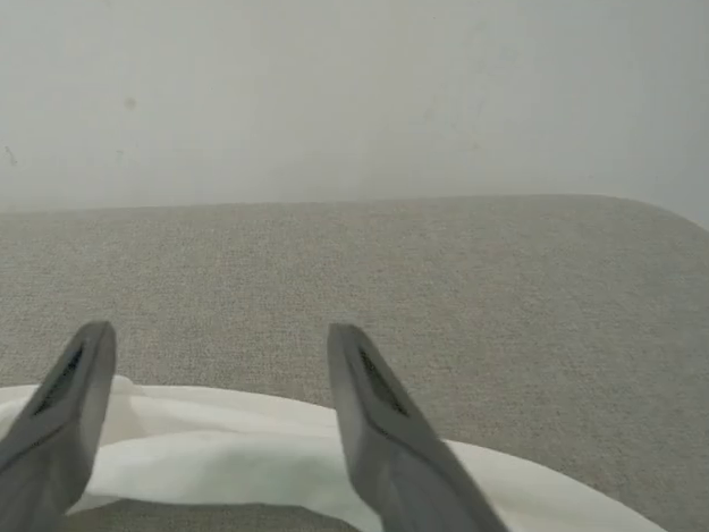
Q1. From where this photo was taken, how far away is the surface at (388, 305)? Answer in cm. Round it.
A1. 31 cm or so.

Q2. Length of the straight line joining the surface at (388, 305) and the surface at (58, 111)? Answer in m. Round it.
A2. Straight line: 0.35 m.

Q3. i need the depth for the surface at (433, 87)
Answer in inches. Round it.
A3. 20 in or so.

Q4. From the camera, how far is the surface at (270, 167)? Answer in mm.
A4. Close to 520 mm.

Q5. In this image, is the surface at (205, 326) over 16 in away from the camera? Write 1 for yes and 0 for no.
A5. 0

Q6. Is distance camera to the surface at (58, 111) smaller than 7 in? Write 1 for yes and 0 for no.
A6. 0

